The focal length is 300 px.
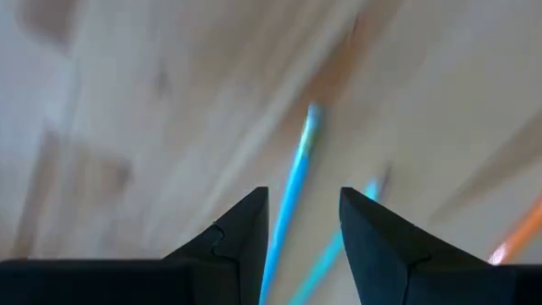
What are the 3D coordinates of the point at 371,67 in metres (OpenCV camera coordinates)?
(0.041, -0.035, 0.121)

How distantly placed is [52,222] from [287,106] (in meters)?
0.152

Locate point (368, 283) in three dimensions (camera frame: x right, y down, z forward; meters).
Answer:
(0.026, 0.035, 0.079)

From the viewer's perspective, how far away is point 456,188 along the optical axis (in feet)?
0.498

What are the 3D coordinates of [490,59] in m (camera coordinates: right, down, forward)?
(0.089, -0.038, 0.117)

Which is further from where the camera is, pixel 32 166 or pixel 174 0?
pixel 32 166

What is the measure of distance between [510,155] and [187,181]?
160 mm

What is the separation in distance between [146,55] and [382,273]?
0.115 m

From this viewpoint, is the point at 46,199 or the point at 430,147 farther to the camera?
the point at 46,199

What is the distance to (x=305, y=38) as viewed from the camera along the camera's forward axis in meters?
0.116

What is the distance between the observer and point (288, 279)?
19.5cm

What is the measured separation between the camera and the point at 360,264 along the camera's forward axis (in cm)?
8.5

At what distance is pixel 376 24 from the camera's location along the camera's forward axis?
11.2 centimetres

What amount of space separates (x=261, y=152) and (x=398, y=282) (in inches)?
3.59

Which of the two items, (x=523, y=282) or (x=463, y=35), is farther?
(x=463, y=35)

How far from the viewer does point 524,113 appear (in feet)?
0.422

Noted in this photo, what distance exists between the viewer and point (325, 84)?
12.5 cm

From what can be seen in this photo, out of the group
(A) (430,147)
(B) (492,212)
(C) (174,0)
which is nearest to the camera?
(C) (174,0)

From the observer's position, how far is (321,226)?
0.169 meters

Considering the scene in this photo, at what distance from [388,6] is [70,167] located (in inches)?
6.42

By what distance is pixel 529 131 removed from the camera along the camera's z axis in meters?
0.133

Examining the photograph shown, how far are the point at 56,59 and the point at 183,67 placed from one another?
52 mm

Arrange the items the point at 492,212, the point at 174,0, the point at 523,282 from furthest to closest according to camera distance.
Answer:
the point at 492,212, the point at 174,0, the point at 523,282
